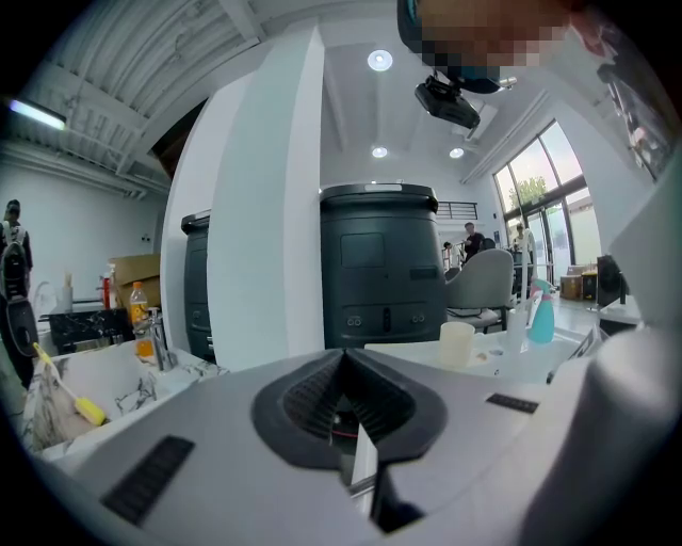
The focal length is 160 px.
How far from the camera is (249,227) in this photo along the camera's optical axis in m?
0.285

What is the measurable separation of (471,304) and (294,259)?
777mm

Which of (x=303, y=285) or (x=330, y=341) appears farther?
(x=330, y=341)

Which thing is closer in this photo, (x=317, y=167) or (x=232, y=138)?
(x=232, y=138)

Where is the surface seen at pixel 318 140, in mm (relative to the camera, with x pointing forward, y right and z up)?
(484, -86, 479)

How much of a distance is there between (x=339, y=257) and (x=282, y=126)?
42.1 centimetres

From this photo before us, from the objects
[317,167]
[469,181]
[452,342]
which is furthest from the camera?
[469,181]

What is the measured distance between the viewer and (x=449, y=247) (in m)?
4.231

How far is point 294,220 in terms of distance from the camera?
1.035ft

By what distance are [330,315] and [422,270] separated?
36.6cm

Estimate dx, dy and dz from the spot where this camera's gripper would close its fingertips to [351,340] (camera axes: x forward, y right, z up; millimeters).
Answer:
(431, 25, -189)

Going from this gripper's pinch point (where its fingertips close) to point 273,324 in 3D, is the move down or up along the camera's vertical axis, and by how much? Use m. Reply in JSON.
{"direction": "down", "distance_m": 0.043}

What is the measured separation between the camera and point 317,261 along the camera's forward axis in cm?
46.4

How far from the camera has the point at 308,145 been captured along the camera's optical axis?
391 mm

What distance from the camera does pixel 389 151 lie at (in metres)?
5.229

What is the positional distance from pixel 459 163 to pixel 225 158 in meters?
8.110

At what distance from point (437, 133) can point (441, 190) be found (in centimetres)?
210.6

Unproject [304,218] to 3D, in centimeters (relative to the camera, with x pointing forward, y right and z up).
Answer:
(36.9, -9.0, 13.0)

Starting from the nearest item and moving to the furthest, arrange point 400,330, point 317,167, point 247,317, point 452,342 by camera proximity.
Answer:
point 247,317
point 452,342
point 317,167
point 400,330

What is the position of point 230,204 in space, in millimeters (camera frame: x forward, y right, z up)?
(297, -243, 149)

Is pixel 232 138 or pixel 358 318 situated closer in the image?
pixel 232 138

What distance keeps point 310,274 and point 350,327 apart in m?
0.261

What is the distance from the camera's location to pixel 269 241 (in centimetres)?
27.7

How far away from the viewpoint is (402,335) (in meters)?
0.531

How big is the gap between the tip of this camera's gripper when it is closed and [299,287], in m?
0.245

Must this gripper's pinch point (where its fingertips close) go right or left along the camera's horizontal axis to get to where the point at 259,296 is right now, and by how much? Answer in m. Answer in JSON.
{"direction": "left", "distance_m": 0.161}

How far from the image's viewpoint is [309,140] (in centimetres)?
39.8
